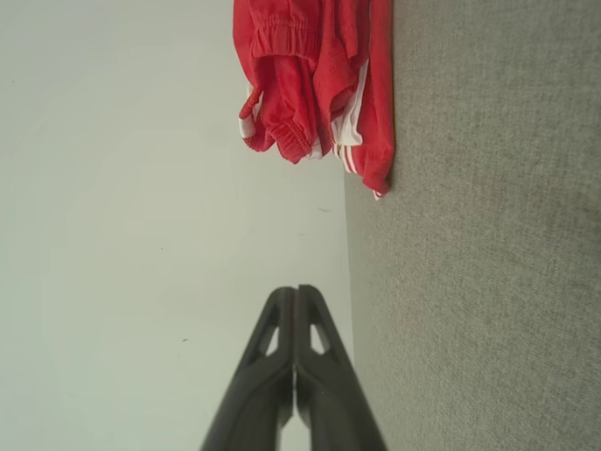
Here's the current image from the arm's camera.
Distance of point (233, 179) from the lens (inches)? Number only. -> 22.0
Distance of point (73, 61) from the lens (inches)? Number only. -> 19.0
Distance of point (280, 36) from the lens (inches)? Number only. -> 8.6
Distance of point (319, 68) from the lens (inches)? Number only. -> 9.2
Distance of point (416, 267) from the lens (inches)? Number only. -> 8.7
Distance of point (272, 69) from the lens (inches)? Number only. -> 9.9
